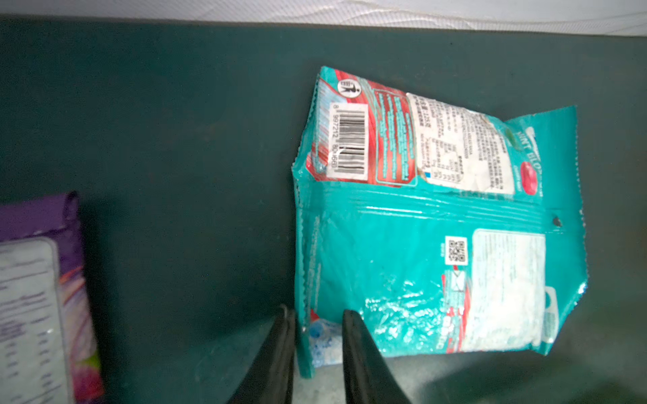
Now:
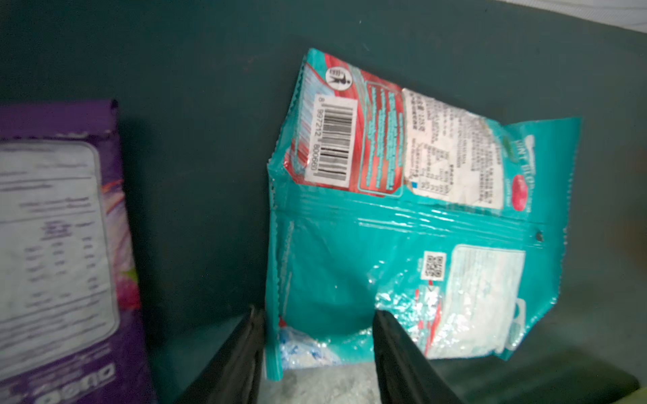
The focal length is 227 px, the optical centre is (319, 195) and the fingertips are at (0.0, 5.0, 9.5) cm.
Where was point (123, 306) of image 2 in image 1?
[81, 397]
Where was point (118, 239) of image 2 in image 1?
[76, 328]
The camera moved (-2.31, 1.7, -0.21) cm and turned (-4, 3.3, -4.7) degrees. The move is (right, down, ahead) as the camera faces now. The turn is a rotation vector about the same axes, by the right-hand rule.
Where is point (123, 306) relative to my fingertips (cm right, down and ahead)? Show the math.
Match in image 1: (81, 397)
Lens distortion: small
Corrected for the turn = (81, 397) rotated by (4, -3.3, 4.7) degrees = (51, 362)
Disparity in x = 51 - 123 = -72 px
Pixels from centre = 51 - 319 = -268 px
Depth = (focal length * move right - pixels from centre * move ahead) / disparity = (227 * (-2.31) - (-268) * (-0.21)) / (-72) = (-524.37 - 56.28) / (-72) = -580.65 / (-72) = 8.1 cm
Right of the camera ~ -7.0 cm
Down from the camera ~ 3.7 cm
From the fingertips = (right, down, depth) - fingertips = (-7.0, 3.7, 8.1) - (0.0, 5.0, 9.5) = (-7.0, -1.3, -1.4) cm
Would closing now pinch that exact spot? no
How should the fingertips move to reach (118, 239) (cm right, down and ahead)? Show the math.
Match in image 1: (76, 328)
Lens distortion: small
Corrected for the turn = (76, 328) rotated by (4, -3.3, 4.7) degrees = (46, 294)
Disparity in x = 46 - 118 = -72 px
Pixels from centre = 46 - 319 = -273 px
Depth = (focal length * move right - pixels from centre * move ahead) / disparity = (227 * (-2.31) - (-273) * (-0.21)) / (-72) = (-524.37 - 57.33) / (-72) = -581.7 / (-72) = 8.1 cm
Right of the camera = (x - centre x) * depth / focal length = (118 - 319) * 8.1 / 227 = -7.2 cm
Down from the camera = (y - centre y) * depth / focal length = (239 - 195) * 8.1 / 227 = 1.6 cm
From the fingertips = (right, down, depth) - fingertips = (-7.2, 1.6, 8.1) - (0.0, 5.0, 9.5) = (-7.2, -3.4, -1.4) cm
Would closing now pinch that exact spot? no
